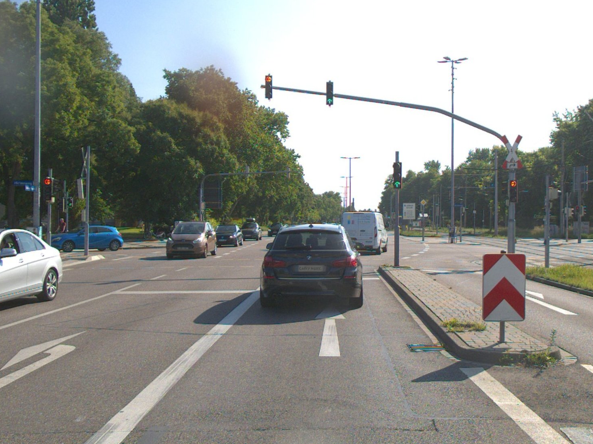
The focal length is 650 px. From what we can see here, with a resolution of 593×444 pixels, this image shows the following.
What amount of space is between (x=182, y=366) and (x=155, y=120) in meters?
51.4

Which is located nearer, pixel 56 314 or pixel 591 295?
pixel 56 314

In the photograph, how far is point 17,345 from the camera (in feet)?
28.0

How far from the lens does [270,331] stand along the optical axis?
926 centimetres

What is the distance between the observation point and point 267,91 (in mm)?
24447

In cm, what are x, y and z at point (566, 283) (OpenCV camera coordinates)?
(691, 150, 1634)

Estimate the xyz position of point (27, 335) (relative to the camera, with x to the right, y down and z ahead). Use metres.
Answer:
(-3.78, 1.52, 9.40)

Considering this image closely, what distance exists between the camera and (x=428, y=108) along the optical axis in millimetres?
24404

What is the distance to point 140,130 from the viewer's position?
53.5 m

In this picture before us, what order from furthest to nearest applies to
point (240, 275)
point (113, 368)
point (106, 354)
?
point (240, 275)
point (106, 354)
point (113, 368)

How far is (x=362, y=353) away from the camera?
7.62 meters

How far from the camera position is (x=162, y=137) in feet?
176

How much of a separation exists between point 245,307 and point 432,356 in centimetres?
511

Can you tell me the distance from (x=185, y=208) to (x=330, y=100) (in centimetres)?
3728

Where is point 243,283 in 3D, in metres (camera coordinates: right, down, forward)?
(-1.35, 1.49, 16.67)

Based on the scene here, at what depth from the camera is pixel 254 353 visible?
300 inches

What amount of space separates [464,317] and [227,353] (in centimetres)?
360

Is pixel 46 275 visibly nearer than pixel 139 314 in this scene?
No

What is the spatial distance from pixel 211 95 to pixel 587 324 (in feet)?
177

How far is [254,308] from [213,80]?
55.8 meters

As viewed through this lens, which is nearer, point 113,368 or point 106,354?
point 113,368

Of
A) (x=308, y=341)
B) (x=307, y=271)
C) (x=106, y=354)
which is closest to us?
(x=106, y=354)

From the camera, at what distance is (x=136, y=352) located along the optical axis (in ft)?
25.8
